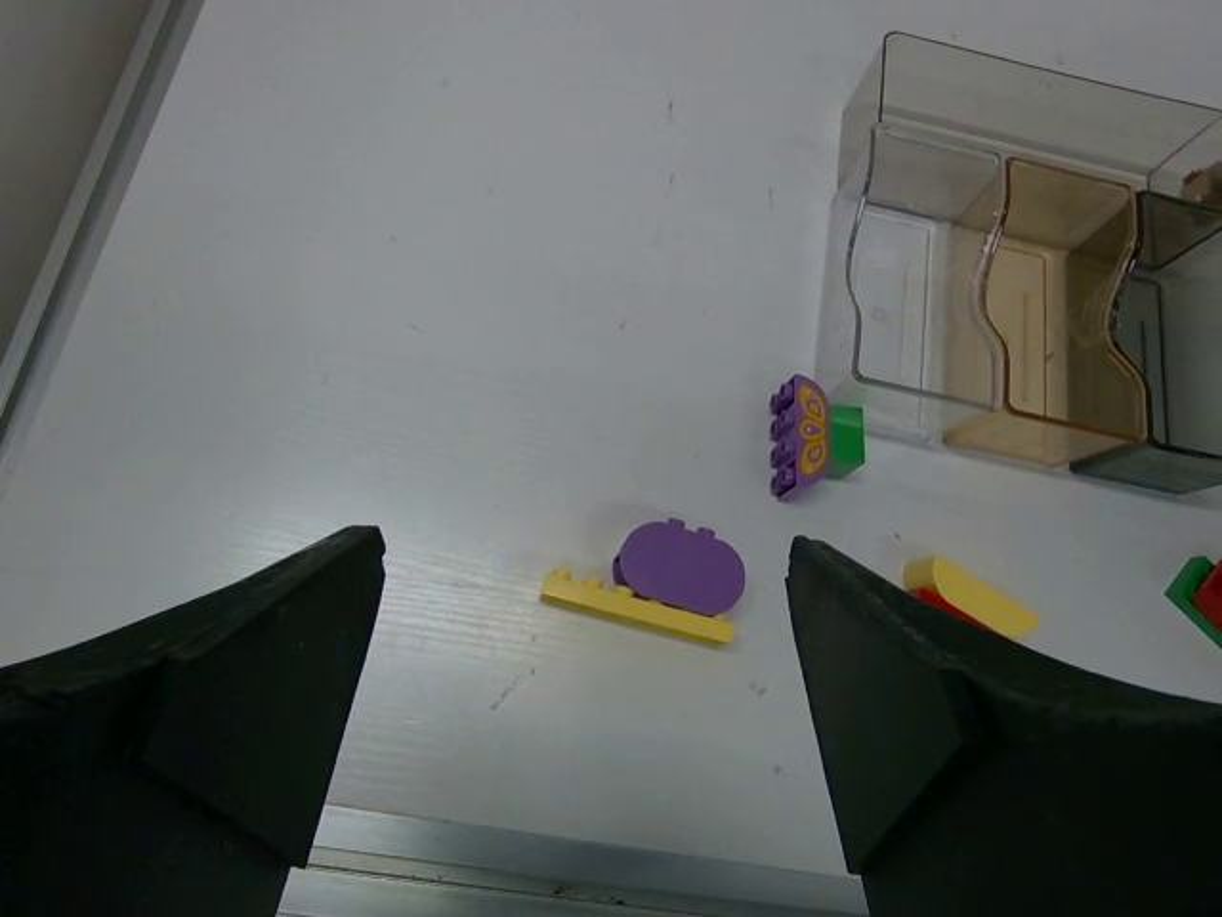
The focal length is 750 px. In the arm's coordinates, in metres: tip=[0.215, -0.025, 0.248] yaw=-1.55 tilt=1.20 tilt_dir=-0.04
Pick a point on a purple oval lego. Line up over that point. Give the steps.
Purple oval lego: at (673, 564)
Spot straight below the gripper: (531, 642)
Gap right in the image ≈ 0.066 m
Gap up in the image ≈ 0.036 m
Image right, in the arm's axes = (cos(yaw), sin(yaw)) = (cos(-1.55), sin(-1.55)) = (0.021, -1.000)
Image up, in the arm's axes = (-sin(yaw), cos(yaw)) = (1.000, 0.021)
Move = gap right × image right + gap up × image up = 0.066 × (0.021, -1.000) + 0.036 × (1.000, 0.021) = (0.037, -0.065) m
Target = tip + move = (0.215, -0.025) + (0.037, -0.065) = (0.252, -0.090) m
Length of the move = √(0.037² + (-0.065)²) = 0.075 m
Already lined up (within 0.02 m)? 0.075 ≥ 0.02, so no
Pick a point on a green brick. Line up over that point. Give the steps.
Green brick: at (846, 419)
Spot straight below the gripper: (531, 642)
Gap right in the image ≈ 0.160 m
Gap up in the image ≈ 0.116 m
Image right, in the arm's axes = (cos(yaw), sin(yaw)) = (cos(-1.55), sin(-1.55)) = (0.021, -1.000)
Image up, in the arm's axes = (-sin(yaw), cos(yaw)) = (1.000, 0.021)
Move = gap right × image right + gap up × image up = 0.160 × (0.021, -1.000) + 0.116 × (1.000, 0.021) = (0.119, -0.158) m
Target = tip + move = (0.215, -0.025) + (0.119, -0.158) = (0.334, -0.183) m
Length of the move = √(0.119² + (-0.158)²) = 0.198 m
Already lined up (within 0.02 m)? 0.198 ≥ 0.02, so no
